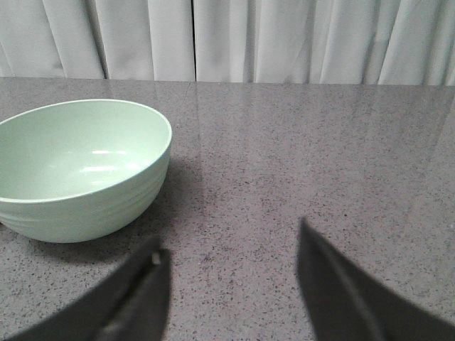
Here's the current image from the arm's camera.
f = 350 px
jaw tip to the bowl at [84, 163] distance: 379 millimeters
